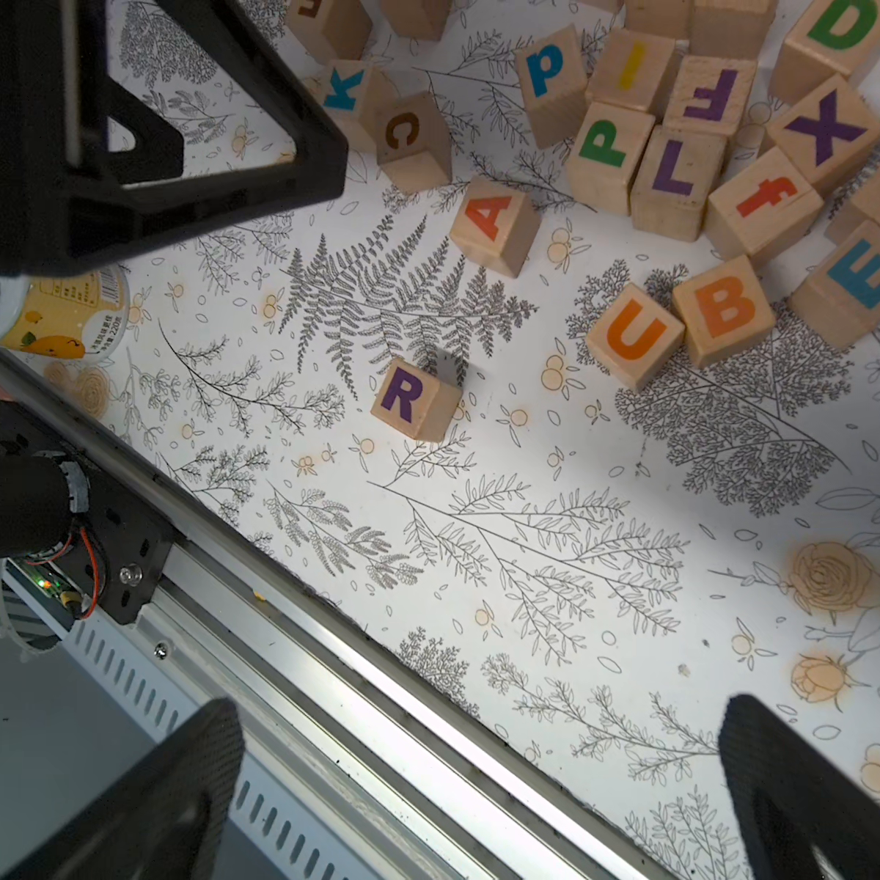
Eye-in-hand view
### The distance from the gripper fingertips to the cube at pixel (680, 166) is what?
My estimate: 0.208m.

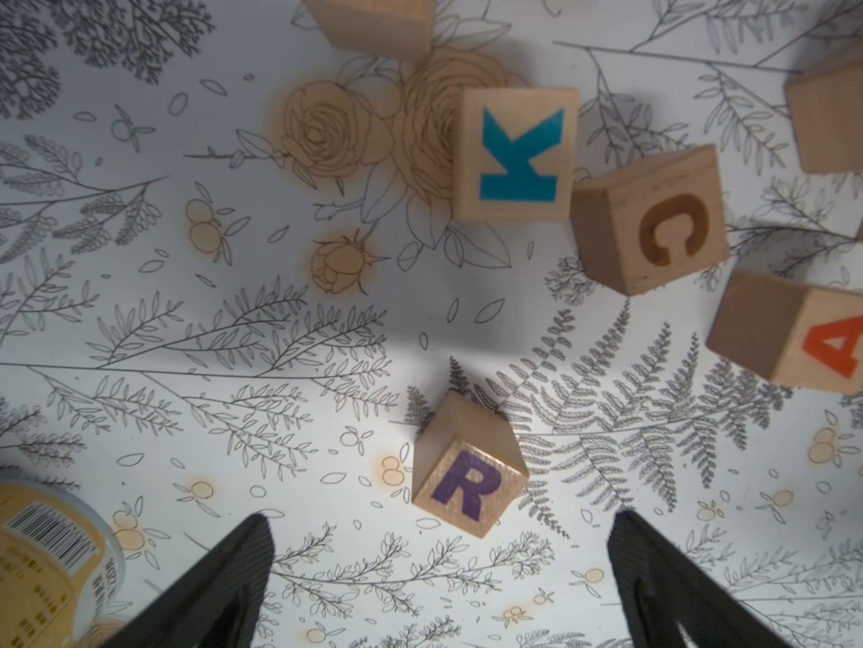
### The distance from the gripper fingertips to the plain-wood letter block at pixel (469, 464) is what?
My estimate: 0.026m.

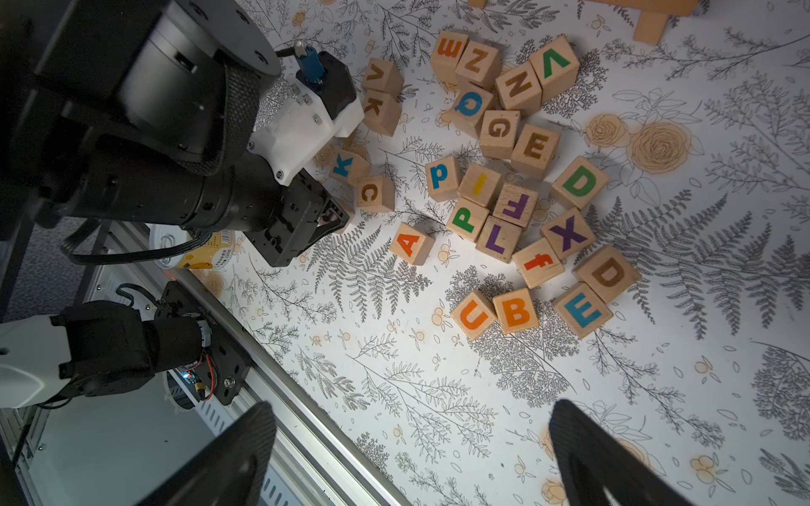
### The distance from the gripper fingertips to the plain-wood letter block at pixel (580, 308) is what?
My estimate: 0.176m.

